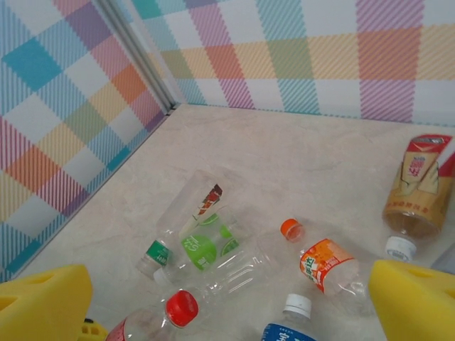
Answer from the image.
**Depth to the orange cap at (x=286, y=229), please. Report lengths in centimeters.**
41.3 centimeters

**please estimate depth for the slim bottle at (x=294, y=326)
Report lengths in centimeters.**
30.4 centimeters

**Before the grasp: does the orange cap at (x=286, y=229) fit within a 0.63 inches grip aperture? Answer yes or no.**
no

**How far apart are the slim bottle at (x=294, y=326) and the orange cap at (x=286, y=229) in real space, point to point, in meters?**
0.139 meters

